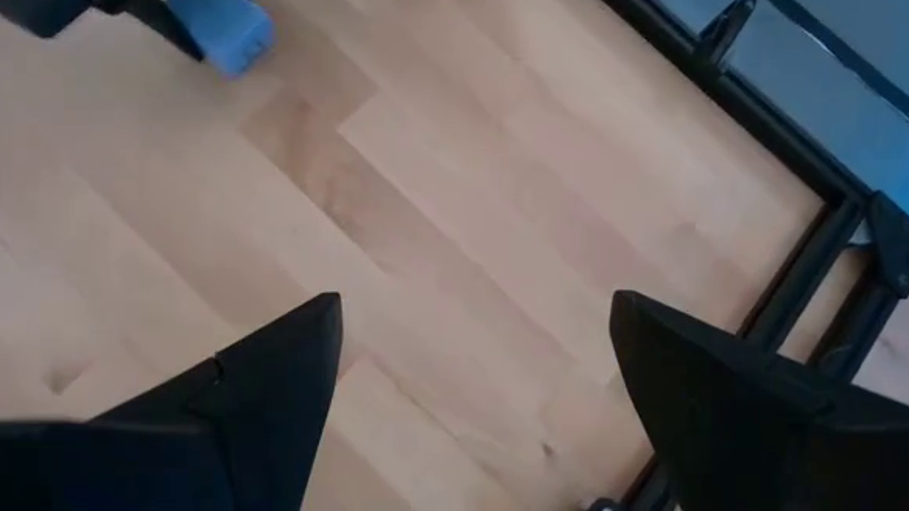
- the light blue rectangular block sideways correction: 5.8 inches to the left
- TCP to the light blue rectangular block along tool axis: 10.4 inches
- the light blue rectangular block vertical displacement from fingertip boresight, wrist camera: 2.4 inches up
